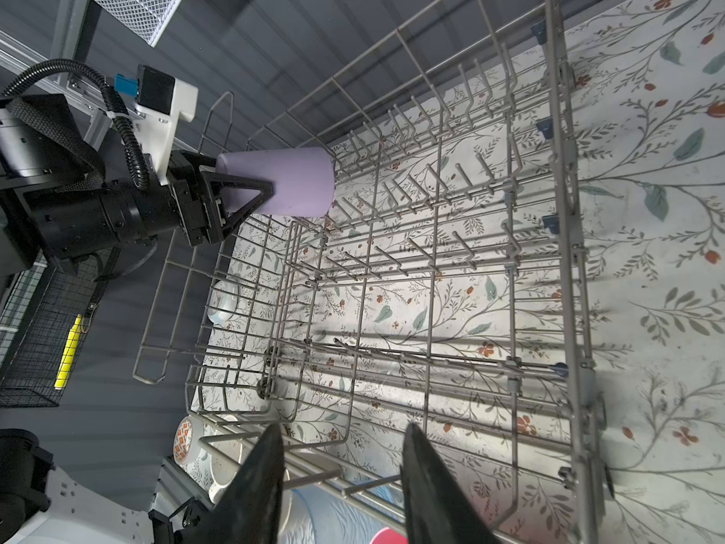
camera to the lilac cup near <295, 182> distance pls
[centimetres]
35.5 cm
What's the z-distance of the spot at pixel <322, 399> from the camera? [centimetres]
48.4 cm
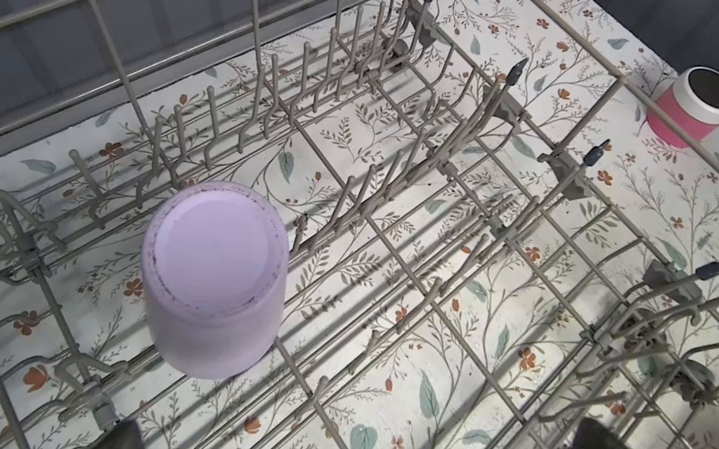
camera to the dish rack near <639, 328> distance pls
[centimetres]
33.2 cm
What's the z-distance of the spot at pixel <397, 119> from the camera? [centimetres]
45.3 cm
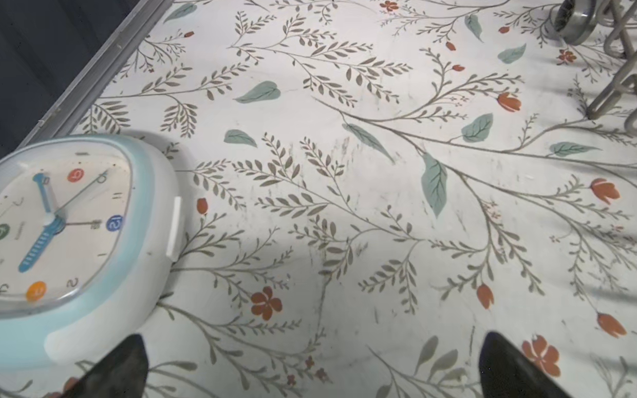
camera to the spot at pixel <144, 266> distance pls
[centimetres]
15.2 cm
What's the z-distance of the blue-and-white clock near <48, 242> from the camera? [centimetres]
15.6 cm
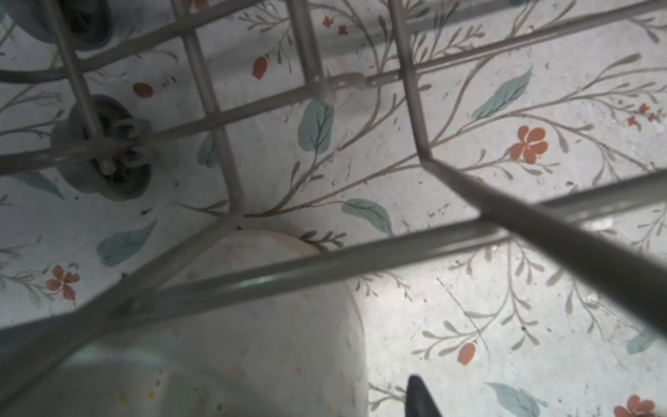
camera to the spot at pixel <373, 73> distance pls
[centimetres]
13.8 cm
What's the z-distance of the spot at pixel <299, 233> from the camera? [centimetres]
15.4 cm
